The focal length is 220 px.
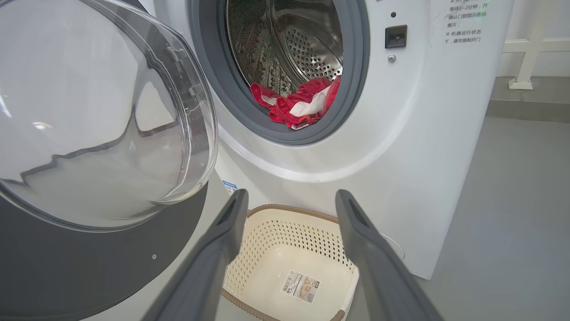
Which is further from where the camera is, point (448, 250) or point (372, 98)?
point (448, 250)

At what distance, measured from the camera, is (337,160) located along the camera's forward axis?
1.229 feet

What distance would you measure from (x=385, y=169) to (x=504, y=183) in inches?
18.62

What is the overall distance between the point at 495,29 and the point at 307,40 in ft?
1.591

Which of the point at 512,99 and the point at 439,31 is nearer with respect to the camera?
the point at 439,31

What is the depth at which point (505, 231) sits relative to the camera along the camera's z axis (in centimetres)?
45.0

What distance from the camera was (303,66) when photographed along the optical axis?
0.615 metres

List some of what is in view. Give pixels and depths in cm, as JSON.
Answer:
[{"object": "basket", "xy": [285, 243], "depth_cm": 55.2}]

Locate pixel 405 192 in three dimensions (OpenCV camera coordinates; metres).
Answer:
(0.173, 0.047, 0.314)

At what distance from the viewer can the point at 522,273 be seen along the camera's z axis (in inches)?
15.01

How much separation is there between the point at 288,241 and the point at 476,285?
14.98 inches

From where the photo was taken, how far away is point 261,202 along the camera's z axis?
0.594m

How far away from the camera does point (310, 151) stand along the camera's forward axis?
402 mm

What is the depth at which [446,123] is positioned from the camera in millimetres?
230

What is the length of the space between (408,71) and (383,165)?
4.95 inches

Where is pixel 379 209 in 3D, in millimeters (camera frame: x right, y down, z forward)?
(157, 81, 365)

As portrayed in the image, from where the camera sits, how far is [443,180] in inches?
10.61

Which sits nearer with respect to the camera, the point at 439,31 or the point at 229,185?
the point at 439,31
